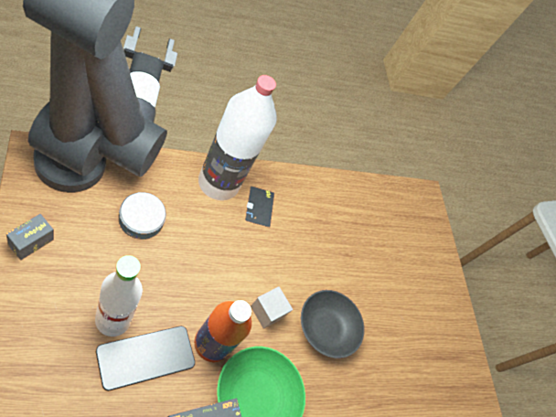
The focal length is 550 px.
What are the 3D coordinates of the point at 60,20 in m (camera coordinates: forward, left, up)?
(0.683, 0.278, 0.241)

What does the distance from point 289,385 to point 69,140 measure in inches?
22.06

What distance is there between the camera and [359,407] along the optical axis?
0.997 meters

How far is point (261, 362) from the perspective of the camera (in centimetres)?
96.1

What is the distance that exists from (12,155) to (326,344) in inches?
26.88

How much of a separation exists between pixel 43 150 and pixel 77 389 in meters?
0.400

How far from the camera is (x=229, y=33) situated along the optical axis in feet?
7.600

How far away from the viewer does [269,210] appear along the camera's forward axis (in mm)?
1131

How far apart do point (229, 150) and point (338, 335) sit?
15.89 inches

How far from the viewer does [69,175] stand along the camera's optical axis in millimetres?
980

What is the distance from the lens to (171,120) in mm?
1997

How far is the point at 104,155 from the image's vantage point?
3.151 feet

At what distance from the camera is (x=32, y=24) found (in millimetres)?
1993

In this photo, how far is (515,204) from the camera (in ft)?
7.853

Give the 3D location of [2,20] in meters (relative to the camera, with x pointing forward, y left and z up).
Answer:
(1.955, 1.016, 0.693)

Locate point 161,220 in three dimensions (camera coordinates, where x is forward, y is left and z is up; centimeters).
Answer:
(99.9, 21.4, -2.3)
